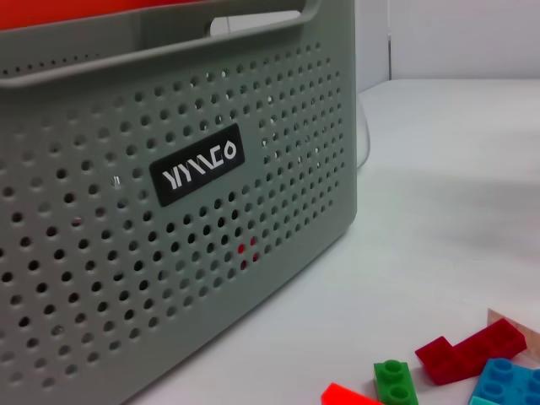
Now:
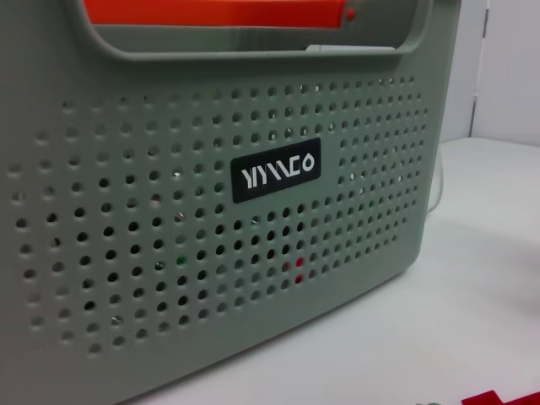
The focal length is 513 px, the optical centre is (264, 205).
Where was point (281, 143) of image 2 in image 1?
[198, 136]
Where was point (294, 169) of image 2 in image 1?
[217, 159]
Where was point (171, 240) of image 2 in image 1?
[103, 258]
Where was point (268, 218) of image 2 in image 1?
[200, 214]
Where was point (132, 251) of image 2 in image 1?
[63, 279]
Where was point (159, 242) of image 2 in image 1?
[90, 264]
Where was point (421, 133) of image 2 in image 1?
[337, 97]
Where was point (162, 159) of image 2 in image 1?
[74, 180]
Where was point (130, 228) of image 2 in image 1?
[56, 256]
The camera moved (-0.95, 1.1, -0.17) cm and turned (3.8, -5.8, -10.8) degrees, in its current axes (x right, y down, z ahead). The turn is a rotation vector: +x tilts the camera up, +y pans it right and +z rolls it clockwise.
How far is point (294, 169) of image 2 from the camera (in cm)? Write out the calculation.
Same point in image 1: (217, 159)
Lens distortion: small
Without the rotation = (217, 159) rotated by (-3.8, 5.8, 10.8) degrees = (275, 190)
Disparity in y = 190 - 169 = 21 px
Pixels from centre = 190 - 205 = -15 px
Depth = (focal length * move down - pixels from centre * move ahead) / disparity = (513 * 1.1 - (-15) * (-0.17)) / 21 = (564.3 - 2.55) / 21 = 561.75 / 21 = 26.8 cm
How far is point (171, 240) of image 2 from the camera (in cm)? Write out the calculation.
Same point in image 1: (103, 258)
Lens distortion: small
Without the rotation = (103, 258) rotated by (-3.8, 5.8, 10.8) degrees = (147, 265)
Disparity in y = 265 - 240 = 25 px
Pixels from centre = 265 - 205 = 60 px
Depth = (focal length * move down - pixels from centre * move ahead) / disparity = (513 * 1.1 - 60 * (-0.17)) / 25 = (564.3 - (-10.2)) / 25 = 574.5 / 25 = 23.0 cm
